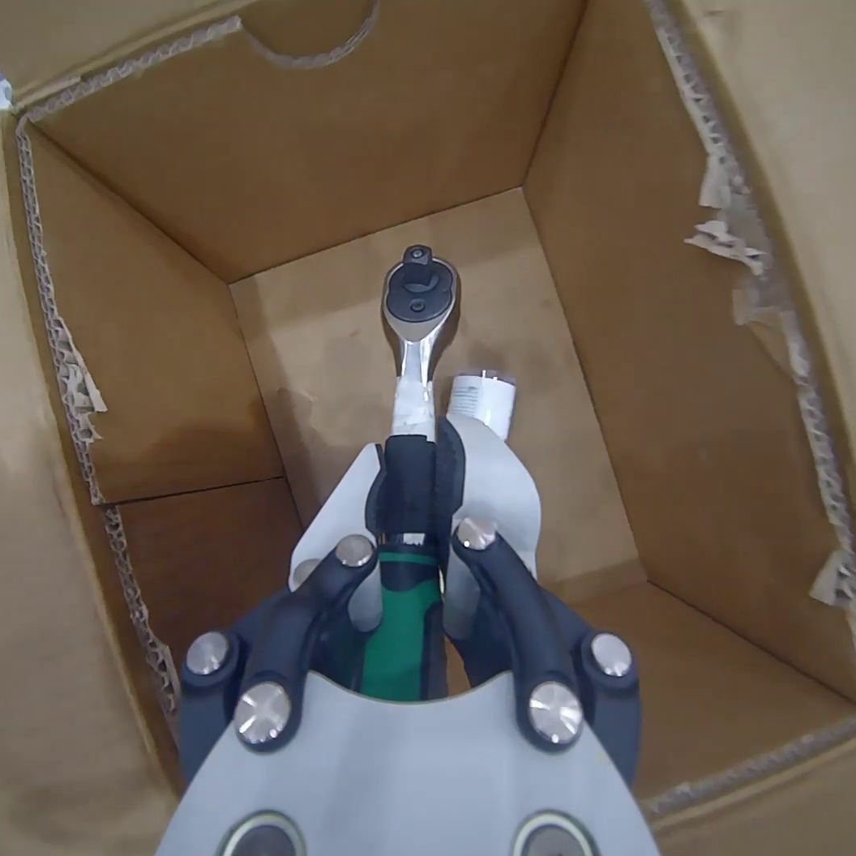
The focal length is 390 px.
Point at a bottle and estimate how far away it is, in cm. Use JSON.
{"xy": [481, 400], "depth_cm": 22.4}
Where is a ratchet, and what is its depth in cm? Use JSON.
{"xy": [416, 324], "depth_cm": 13.9}
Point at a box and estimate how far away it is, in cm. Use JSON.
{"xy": [373, 147], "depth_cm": 18.8}
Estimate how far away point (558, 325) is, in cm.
26.0
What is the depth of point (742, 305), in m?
0.12
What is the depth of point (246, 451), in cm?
22.6
